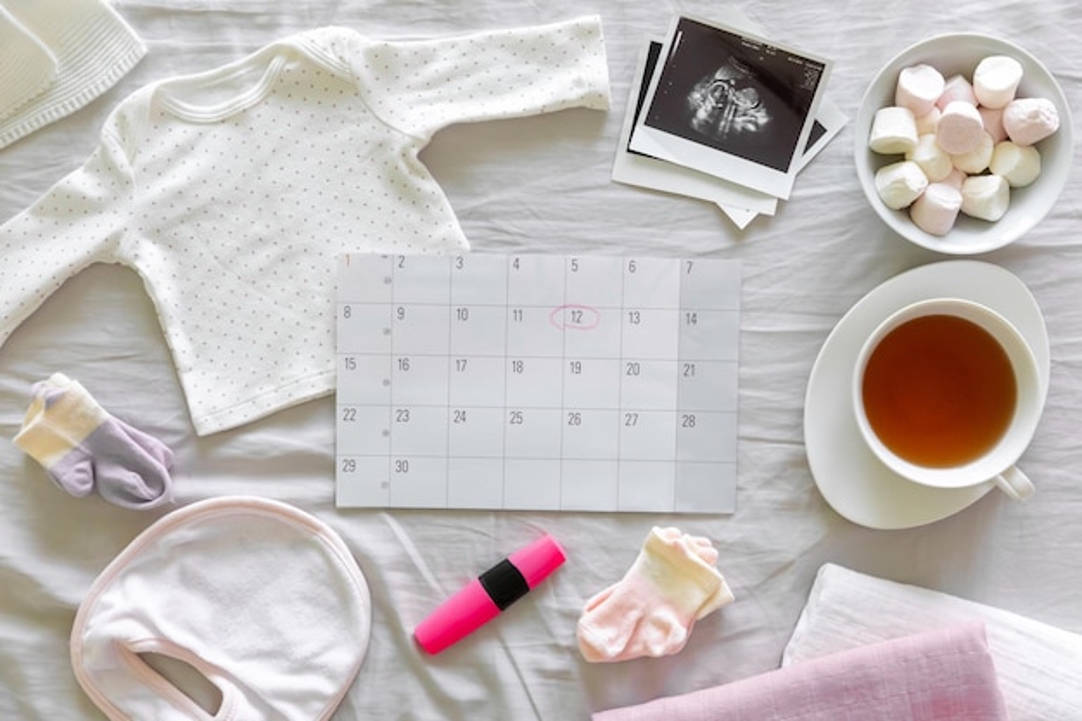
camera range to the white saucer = 0.855 metres
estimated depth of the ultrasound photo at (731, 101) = 0.871 metres
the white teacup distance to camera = 0.831 metres
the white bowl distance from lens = 0.842 metres
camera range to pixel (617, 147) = 0.874 metres
